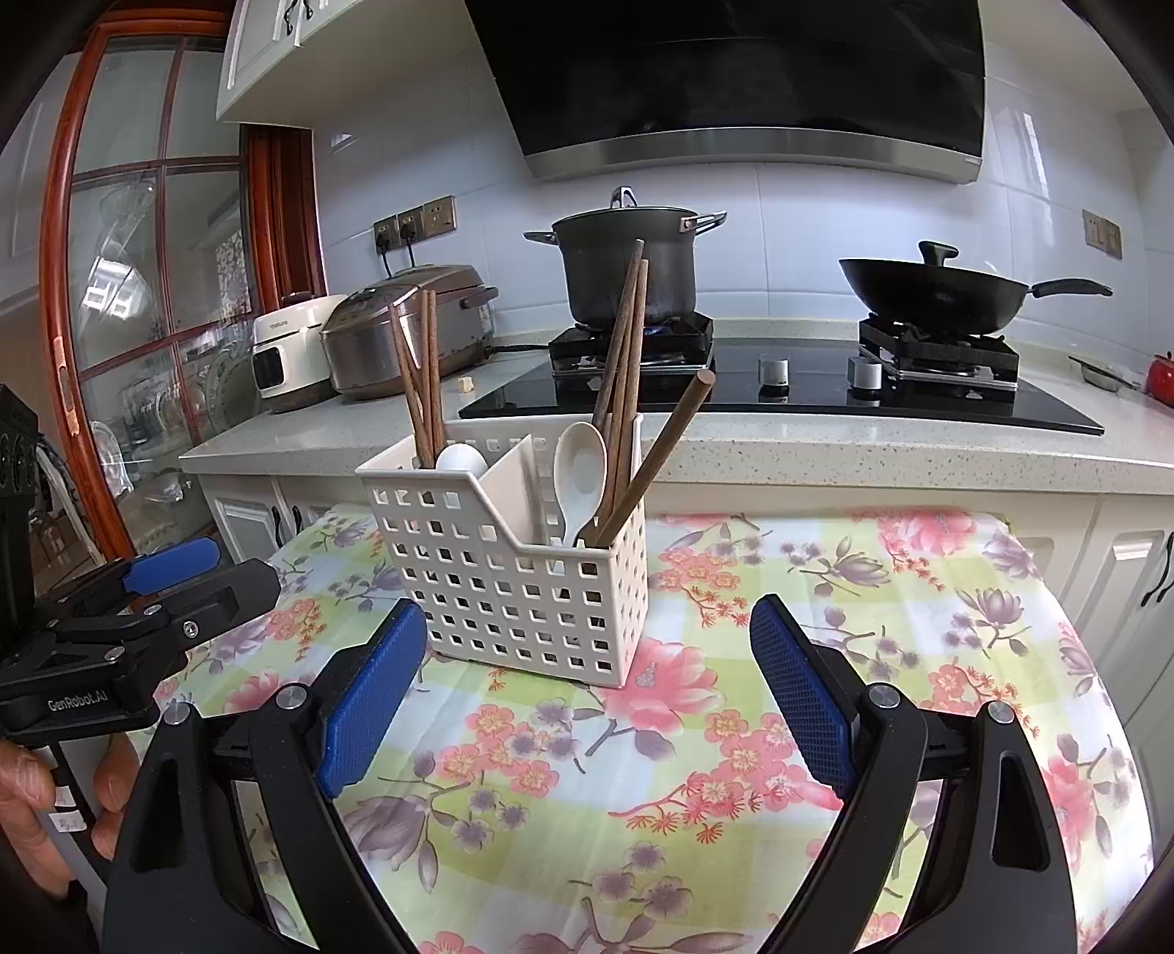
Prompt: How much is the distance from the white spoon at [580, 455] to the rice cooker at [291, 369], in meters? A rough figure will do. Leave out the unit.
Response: 0.83

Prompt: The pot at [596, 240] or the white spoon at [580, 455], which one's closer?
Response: white spoon

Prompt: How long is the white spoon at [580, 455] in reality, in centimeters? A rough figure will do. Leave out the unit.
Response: 7

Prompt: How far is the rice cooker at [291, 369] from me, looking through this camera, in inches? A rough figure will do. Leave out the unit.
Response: 30

